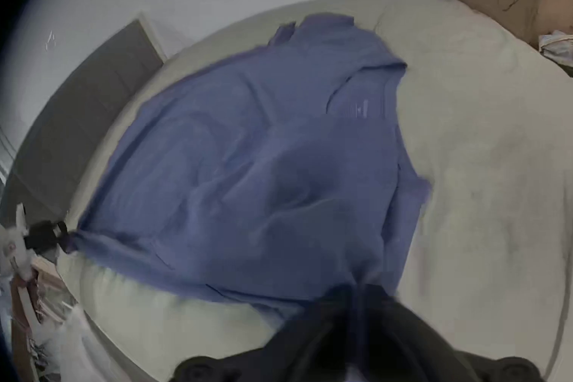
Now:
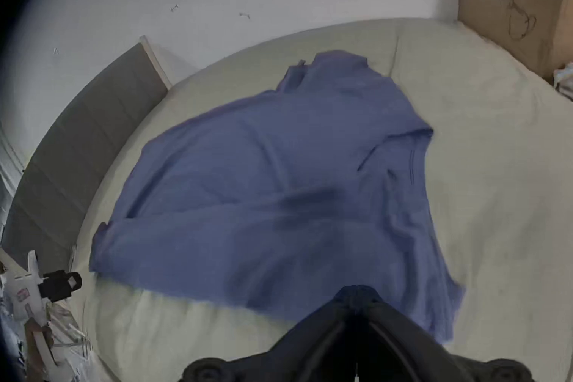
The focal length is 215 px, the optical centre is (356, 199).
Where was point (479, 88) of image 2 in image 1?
[458, 42]
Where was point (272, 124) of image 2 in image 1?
[260, 69]
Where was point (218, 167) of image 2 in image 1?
[208, 106]
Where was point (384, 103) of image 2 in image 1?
[364, 49]
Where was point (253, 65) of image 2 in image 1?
[247, 30]
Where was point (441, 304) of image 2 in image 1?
[407, 198]
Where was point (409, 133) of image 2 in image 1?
[384, 66]
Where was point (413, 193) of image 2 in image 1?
[383, 109]
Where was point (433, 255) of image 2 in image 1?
[399, 156]
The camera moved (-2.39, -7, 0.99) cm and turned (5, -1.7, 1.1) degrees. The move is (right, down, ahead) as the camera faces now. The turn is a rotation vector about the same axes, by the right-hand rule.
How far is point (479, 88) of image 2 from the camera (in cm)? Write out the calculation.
Same point in image 1: (458, 42)
Lens distortion: too large to triangulate
Estimated depth: about 30.6 cm
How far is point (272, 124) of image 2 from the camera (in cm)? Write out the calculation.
Same point in image 1: (260, 69)
Lens distortion: too large to triangulate
Estimated depth: about 30.8 cm
